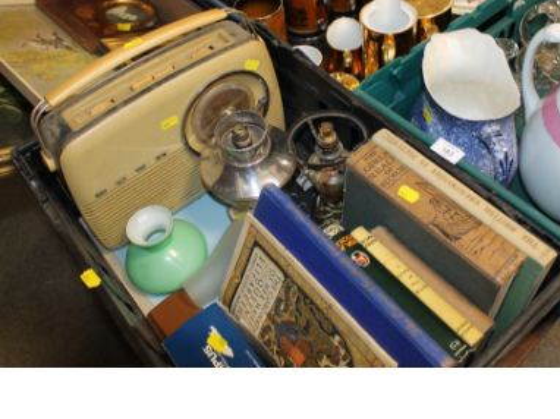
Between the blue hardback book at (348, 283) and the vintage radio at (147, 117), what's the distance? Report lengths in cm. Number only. 30.0
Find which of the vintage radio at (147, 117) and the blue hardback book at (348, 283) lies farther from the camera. vintage radio
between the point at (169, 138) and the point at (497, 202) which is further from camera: point at (169, 138)
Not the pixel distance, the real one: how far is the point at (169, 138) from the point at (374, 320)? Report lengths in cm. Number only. 33.5
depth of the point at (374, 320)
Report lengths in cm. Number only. 70.7
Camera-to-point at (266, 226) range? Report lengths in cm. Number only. 78.2
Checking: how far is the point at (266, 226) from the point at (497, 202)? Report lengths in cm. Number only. 22.8
